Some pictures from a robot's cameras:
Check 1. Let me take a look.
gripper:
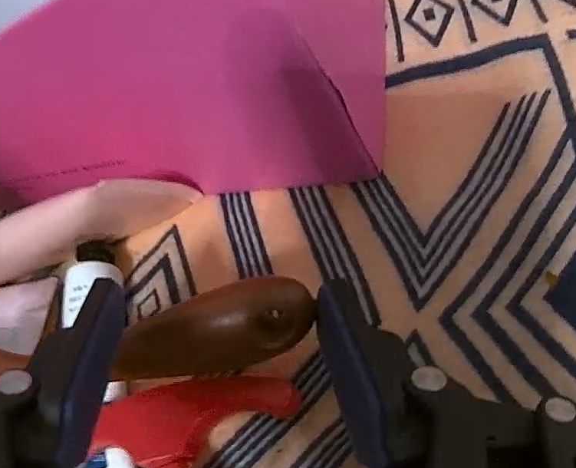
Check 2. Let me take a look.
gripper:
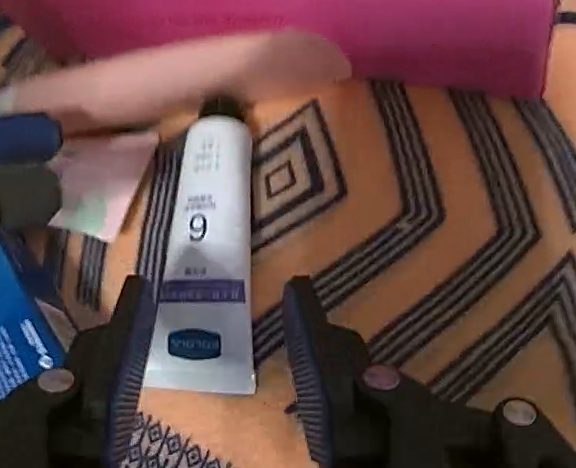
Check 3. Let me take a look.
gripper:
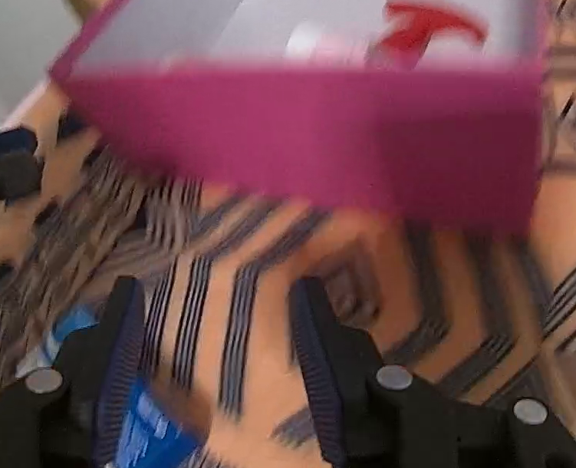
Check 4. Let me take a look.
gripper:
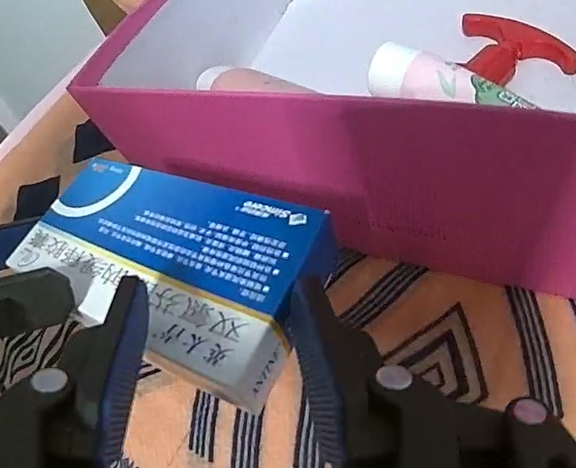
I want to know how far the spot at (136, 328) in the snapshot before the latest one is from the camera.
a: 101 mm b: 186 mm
a
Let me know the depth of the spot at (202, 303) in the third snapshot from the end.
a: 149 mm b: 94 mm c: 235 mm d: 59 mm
a
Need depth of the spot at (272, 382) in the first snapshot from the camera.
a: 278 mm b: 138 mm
b
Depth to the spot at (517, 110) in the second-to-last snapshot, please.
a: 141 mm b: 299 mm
a
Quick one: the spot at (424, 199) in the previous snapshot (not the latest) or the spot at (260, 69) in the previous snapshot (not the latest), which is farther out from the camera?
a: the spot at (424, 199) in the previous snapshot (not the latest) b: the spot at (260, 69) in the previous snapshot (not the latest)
a
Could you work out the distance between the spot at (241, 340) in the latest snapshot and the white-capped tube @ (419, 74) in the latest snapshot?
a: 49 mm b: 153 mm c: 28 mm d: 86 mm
b
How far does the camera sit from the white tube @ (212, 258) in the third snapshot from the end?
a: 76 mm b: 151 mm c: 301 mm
b
